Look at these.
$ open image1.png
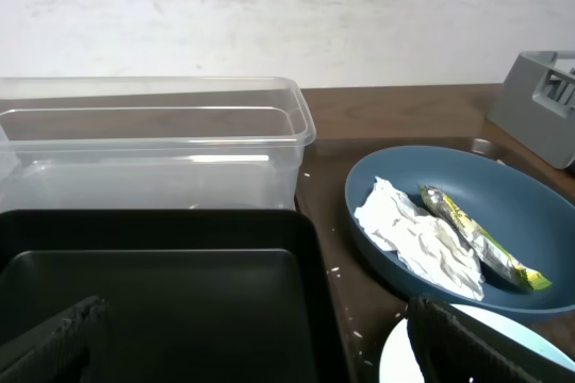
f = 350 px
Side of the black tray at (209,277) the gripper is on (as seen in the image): right
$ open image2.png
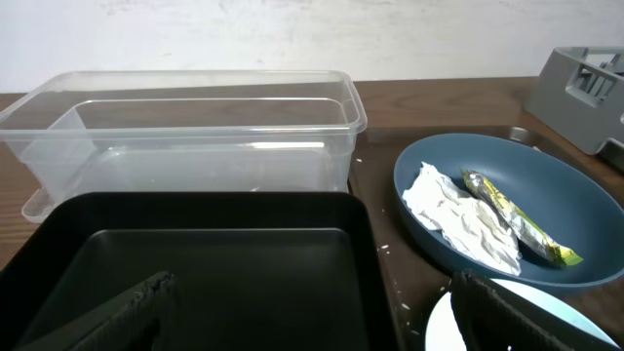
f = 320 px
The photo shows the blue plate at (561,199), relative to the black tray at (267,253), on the right.
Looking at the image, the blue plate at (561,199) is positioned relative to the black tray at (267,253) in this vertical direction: up.
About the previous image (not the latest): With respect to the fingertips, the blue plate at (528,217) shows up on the right side of the frame.
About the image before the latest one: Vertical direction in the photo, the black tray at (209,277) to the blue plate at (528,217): up.
